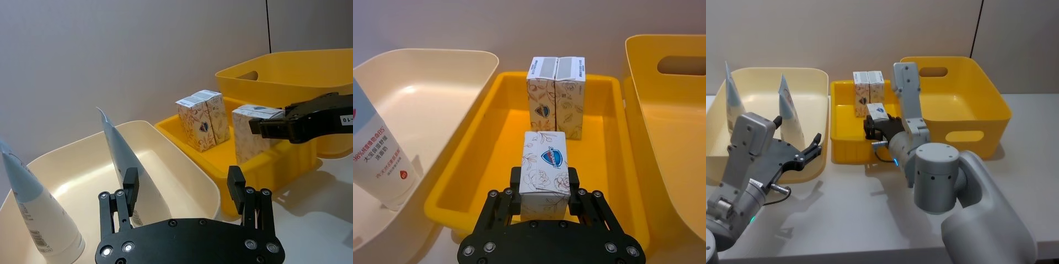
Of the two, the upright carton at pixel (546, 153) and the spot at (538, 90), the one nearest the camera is the upright carton at pixel (546, 153).
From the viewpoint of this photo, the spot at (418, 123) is 37.2 cm away.
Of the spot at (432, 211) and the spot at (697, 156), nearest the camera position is the spot at (432, 211).
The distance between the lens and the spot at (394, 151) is 22.8 cm.
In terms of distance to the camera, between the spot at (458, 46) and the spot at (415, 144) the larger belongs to the spot at (458, 46).
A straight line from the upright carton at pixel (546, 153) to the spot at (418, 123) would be 29.4 cm long.
